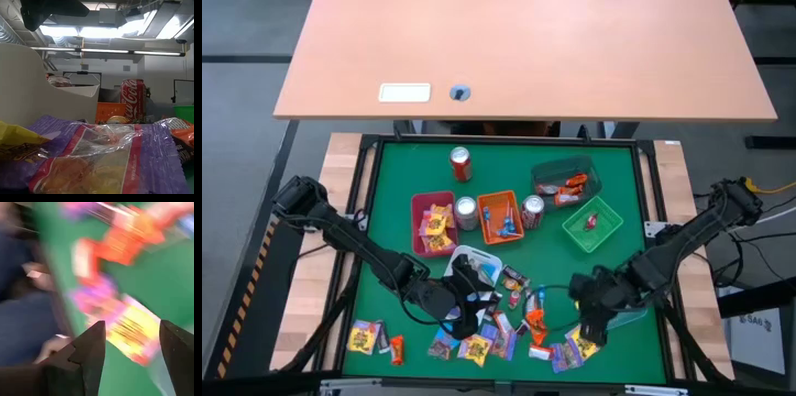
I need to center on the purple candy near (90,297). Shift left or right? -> left
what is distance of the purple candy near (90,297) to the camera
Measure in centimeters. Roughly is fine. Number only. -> 26
